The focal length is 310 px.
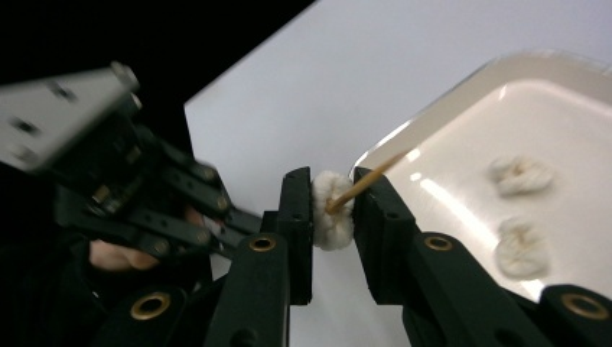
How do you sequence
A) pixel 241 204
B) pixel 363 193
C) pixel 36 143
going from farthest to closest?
pixel 241 204, pixel 36 143, pixel 363 193

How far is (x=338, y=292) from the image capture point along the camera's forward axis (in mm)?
188

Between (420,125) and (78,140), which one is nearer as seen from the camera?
(78,140)

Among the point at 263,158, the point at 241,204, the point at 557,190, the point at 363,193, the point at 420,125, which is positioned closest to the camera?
the point at 363,193

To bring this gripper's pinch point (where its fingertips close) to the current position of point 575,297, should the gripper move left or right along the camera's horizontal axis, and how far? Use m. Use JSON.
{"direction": "right", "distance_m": 0.039}

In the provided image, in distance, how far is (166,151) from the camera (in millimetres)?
188

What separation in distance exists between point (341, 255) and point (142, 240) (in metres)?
0.117

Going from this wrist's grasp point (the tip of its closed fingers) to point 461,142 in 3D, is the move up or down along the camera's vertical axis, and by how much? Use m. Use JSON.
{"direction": "up", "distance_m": 0.026}

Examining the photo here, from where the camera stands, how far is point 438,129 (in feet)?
0.703

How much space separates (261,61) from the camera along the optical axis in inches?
17.44

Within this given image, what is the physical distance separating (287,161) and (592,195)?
205 mm

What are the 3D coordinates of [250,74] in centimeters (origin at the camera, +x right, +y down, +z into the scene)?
(-7.7, -13.8, 43.8)

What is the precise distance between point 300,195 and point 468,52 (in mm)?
227

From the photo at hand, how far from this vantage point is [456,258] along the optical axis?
0.212 feet

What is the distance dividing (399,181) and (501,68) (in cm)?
9.8

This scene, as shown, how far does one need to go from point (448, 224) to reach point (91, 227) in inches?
7.40

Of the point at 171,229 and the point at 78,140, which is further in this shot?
the point at 171,229

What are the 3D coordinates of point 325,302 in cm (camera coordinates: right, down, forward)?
(1.2, 7.8, 18.8)

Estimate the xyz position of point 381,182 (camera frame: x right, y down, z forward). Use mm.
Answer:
(23, 3, 94)

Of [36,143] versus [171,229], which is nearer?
[36,143]

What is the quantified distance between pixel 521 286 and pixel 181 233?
16.8cm

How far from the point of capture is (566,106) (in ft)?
0.583

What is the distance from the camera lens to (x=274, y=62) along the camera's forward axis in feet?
1.372

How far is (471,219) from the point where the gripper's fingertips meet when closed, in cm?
10.1

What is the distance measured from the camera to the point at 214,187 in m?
0.189

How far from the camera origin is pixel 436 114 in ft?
0.691

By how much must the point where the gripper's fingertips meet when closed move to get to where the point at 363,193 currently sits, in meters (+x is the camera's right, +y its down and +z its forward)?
(0.008, -0.001, -0.020)
